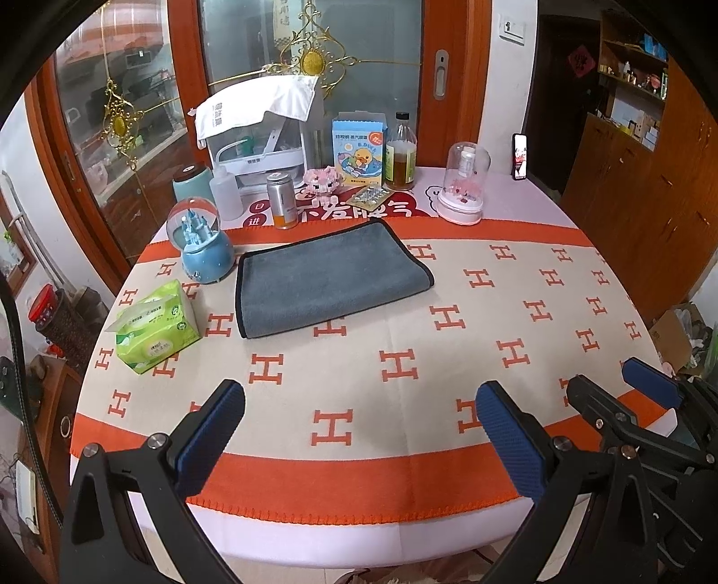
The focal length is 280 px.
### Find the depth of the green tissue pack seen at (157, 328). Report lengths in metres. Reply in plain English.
Looking through the camera, the green tissue pack seen at (157, 328) is about 0.318 m away.

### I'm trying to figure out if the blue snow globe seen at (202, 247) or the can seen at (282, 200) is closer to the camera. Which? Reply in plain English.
From the camera's viewpoint, the closer of the blue snow globe seen at (202, 247) and the can seen at (282, 200) is the blue snow globe.

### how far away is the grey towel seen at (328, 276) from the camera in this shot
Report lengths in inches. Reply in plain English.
Seen from the camera, the grey towel seen at (328, 276) lies at a depth of 17.3 in.

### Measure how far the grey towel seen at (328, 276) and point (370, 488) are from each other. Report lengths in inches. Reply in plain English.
From the grey towel seen at (328, 276) to point (370, 488) it is 12.3 in.

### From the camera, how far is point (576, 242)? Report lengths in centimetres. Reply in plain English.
Point (576, 242) has a depth from the camera of 53.4 cm.

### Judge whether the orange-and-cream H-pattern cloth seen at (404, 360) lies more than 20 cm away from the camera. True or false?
True.

